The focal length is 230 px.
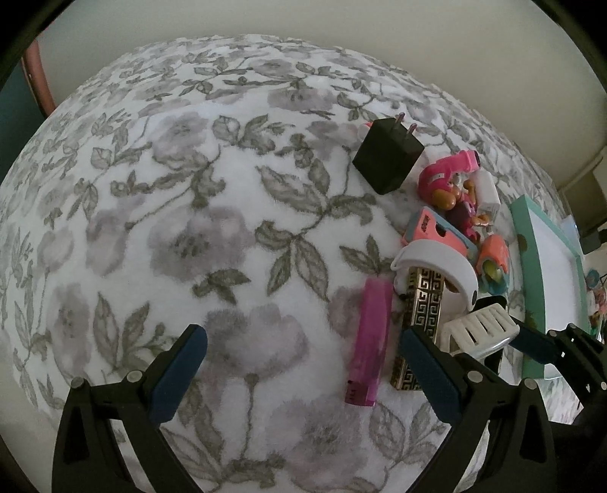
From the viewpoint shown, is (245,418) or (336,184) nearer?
(245,418)

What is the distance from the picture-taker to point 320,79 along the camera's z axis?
247 mm

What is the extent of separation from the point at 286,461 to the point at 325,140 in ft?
0.844

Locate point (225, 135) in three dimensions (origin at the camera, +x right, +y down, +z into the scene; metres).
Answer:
(-0.071, -0.115, 0.184)

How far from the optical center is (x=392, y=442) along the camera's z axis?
11.6 cm

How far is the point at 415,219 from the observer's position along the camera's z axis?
164 mm

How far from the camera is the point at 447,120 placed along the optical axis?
249 mm

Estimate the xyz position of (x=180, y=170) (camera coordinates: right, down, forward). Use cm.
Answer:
(-10.2, -7.5, 16.5)

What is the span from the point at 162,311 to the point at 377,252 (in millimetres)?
154

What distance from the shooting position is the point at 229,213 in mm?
157

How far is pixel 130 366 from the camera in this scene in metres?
0.111

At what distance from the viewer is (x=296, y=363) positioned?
130 millimetres

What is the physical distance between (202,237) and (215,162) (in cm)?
7.0

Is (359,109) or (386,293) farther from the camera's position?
(359,109)

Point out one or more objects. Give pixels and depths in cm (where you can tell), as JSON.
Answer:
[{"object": "floral blanket", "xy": [227, 212], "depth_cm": 15.7}, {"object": "pink lighter", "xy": [370, 341], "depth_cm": 13.2}, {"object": "black charger", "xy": [388, 156], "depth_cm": 15.4}, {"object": "gold patterned lighter", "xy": [421, 322]}]

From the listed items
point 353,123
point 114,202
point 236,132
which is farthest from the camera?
point 353,123

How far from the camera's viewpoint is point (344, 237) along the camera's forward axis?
164mm

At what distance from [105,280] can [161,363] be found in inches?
4.24
